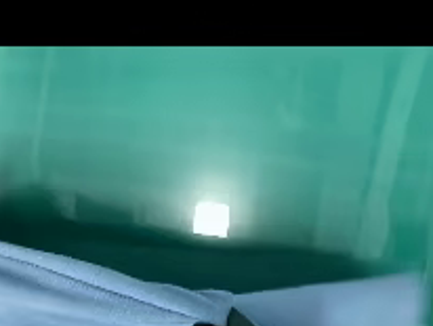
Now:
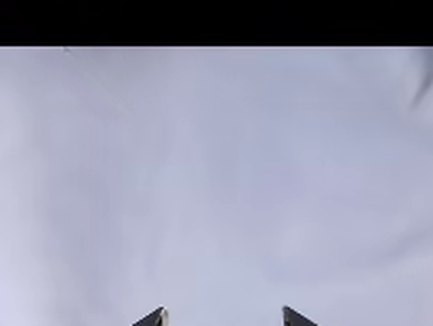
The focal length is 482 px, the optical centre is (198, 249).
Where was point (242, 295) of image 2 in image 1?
out of view
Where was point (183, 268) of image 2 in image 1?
out of view
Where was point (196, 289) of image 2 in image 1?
out of view
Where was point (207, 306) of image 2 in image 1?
out of view
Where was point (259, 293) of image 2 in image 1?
out of view
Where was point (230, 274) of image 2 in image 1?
out of view
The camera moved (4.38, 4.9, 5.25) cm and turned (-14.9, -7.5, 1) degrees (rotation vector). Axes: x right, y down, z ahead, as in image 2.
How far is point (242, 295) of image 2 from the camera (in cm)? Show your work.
In image 1: out of view, so can't triangulate
Depth: about 34.6 cm
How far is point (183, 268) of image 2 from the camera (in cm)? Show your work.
In image 1: out of view, so can't triangulate
Depth: about 36.2 cm
